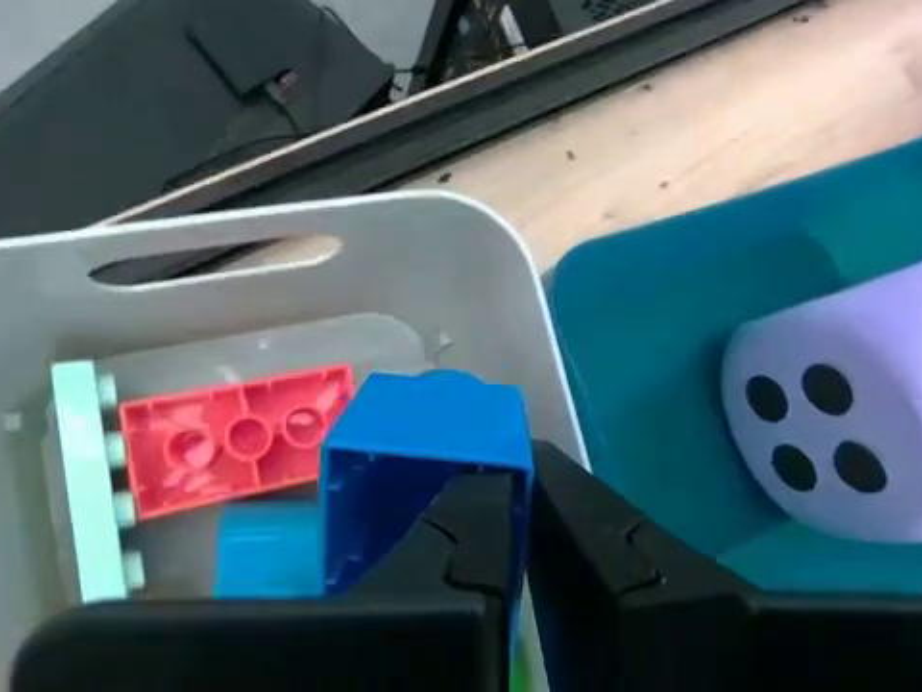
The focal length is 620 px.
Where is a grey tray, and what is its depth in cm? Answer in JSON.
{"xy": [210, 229], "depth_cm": 13.2}
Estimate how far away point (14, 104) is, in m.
0.54
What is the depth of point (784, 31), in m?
0.29
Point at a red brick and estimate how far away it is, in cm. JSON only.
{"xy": [235, 433], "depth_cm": 17.5}
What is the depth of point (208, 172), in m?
0.57
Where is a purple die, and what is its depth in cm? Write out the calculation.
Position in the image: (901, 416)
Edge pixels: (887, 273), (887, 543)
Span in pixels = 543 - 273 = 270 px
Actual span: about 8.2 cm
Distance = focal length * actual span / span in pixels = 620 * 8.2 / 270 = 18.8 cm
